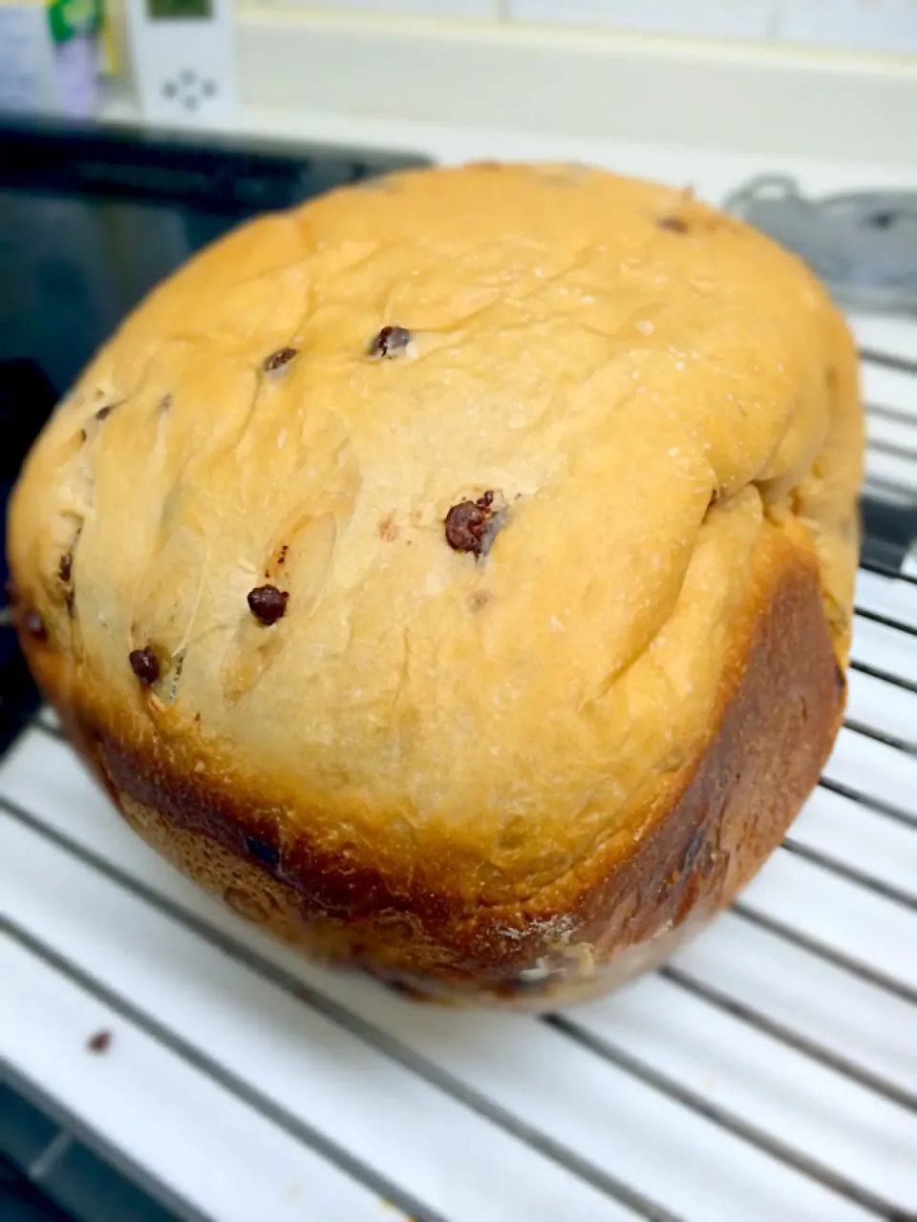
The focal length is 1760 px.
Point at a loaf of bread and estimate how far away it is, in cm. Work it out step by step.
Position in the image: (461, 573)
Edge pixels: (95, 769), (852, 353)
Size in the image = √((852 − 95)² + (769 − 353)²) = 864 px
Real size ≈ 15.5 cm
Distance from the camera = focal length × real size / size in the image = 1760 × 15.5 / 864 = 31.6 cm
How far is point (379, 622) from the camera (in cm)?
30.1
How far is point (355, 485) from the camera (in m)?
0.31
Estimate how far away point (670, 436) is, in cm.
31.0
